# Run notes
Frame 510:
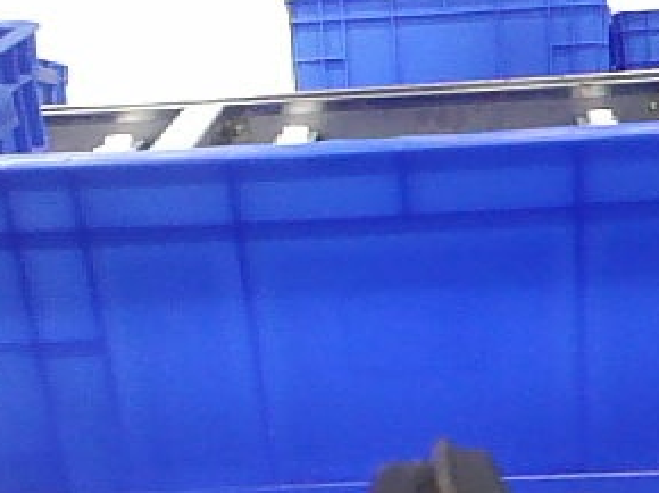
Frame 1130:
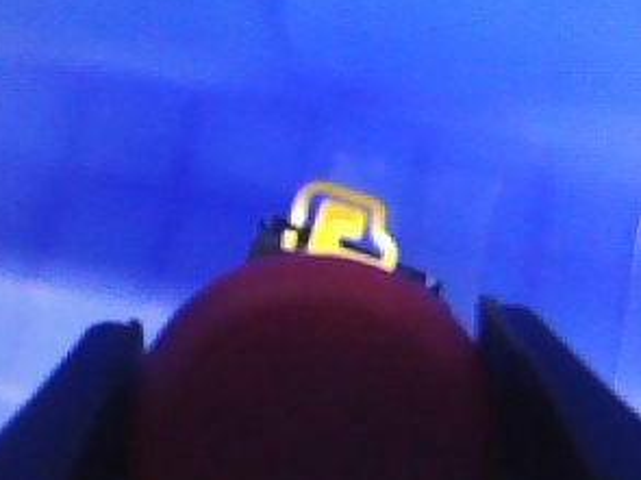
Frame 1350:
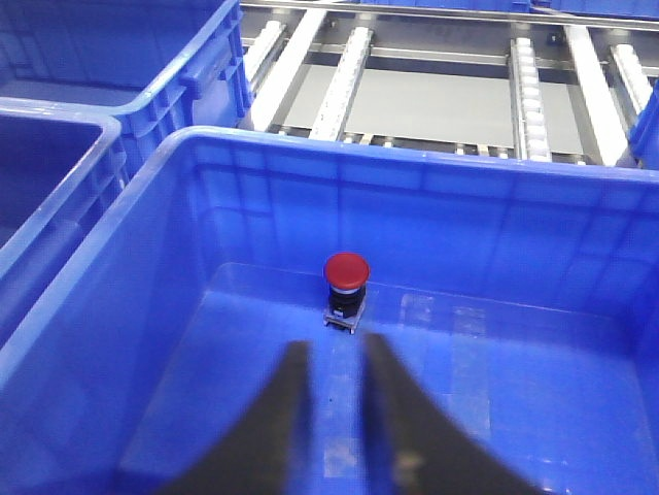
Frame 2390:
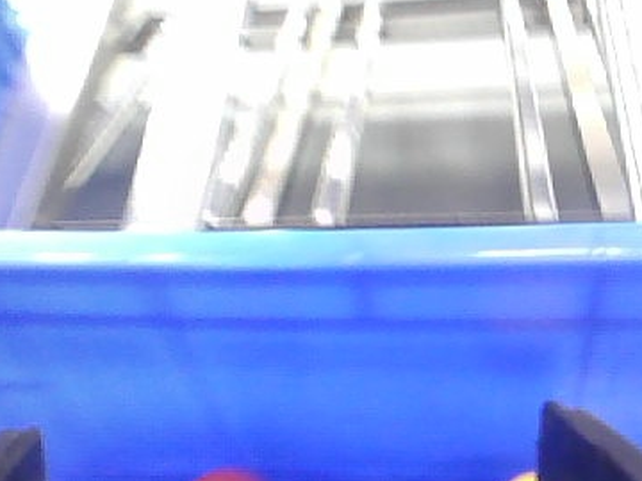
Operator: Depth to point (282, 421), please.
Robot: about 349 mm
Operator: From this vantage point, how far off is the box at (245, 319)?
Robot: about 293 mm
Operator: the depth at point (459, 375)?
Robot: about 309 mm
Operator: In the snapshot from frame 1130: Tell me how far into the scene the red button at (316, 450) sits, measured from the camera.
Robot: about 101 mm
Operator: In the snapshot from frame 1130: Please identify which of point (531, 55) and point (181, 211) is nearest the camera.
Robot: point (531, 55)
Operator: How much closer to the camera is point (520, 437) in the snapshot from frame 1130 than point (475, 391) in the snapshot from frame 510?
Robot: 377 mm
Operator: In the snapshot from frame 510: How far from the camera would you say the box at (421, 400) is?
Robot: about 482 mm
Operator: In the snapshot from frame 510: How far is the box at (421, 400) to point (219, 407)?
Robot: about 88 mm
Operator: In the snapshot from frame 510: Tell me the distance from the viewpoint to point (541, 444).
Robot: about 484 mm
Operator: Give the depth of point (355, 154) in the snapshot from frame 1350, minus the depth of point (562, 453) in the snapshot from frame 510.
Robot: -77 mm
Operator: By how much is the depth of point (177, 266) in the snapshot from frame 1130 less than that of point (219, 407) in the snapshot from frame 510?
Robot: 298 mm
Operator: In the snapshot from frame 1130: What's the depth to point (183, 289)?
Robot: about 194 mm
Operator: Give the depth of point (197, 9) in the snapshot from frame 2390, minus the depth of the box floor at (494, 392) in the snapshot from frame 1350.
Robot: 240 mm
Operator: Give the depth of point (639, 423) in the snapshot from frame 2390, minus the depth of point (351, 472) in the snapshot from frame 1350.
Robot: -69 mm
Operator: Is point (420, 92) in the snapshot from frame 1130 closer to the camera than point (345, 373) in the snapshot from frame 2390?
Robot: yes
